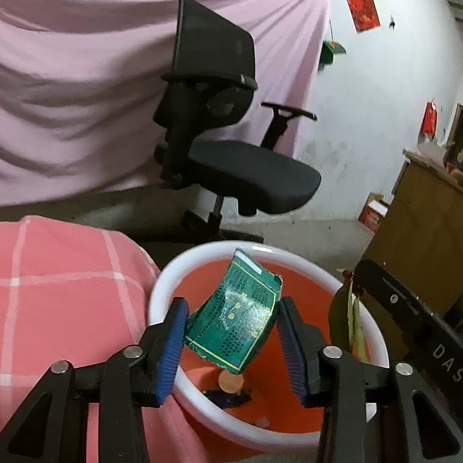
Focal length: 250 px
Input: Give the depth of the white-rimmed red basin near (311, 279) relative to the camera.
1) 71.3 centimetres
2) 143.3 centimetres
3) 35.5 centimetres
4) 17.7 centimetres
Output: 3
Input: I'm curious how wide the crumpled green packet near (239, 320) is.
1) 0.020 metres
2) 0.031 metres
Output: 2
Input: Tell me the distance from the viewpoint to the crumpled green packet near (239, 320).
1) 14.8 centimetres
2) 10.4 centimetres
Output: 2
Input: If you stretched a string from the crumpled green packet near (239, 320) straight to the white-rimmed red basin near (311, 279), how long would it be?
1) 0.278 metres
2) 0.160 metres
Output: 1
